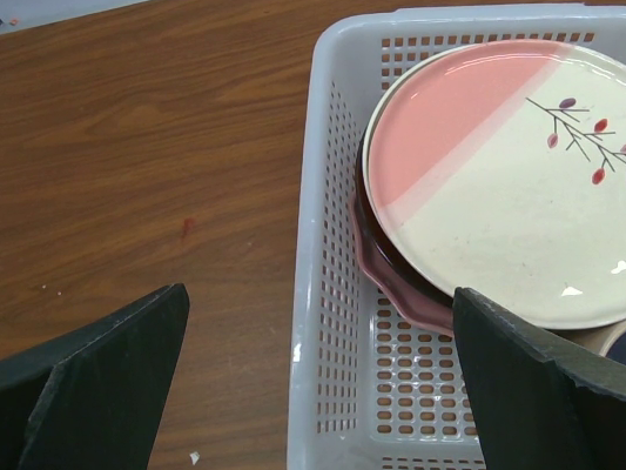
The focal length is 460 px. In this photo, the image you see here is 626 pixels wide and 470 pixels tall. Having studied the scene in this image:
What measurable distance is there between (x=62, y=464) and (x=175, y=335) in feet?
0.188

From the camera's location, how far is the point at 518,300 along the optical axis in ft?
0.818

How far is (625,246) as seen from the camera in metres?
0.252

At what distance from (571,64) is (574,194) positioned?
104 millimetres

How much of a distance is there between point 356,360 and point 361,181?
13.2 centimetres

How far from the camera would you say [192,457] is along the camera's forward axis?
1.157 ft

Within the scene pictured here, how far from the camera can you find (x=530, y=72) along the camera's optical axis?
1.015ft

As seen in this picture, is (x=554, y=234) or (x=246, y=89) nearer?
(x=554, y=234)

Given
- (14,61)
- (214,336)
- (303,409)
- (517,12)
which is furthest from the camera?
(14,61)

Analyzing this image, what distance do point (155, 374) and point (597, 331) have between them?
22.1cm

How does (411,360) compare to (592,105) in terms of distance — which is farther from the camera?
(411,360)

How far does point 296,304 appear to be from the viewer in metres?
0.274

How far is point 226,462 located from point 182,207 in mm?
218

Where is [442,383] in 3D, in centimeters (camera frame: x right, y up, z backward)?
(9.7, -11.1, -33.9)

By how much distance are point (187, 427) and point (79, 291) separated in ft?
0.509

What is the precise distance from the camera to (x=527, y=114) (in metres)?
0.298

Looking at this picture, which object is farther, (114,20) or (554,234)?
(114,20)

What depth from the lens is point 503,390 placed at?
3.99 inches

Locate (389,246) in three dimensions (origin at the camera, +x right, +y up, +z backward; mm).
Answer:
(47, -7, -279)

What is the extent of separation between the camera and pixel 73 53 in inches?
20.35

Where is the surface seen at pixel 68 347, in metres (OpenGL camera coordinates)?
(-0.050, -0.023, -0.097)

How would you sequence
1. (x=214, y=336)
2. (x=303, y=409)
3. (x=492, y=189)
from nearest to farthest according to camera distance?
(x=303, y=409) → (x=492, y=189) → (x=214, y=336)

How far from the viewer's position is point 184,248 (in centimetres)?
41.3
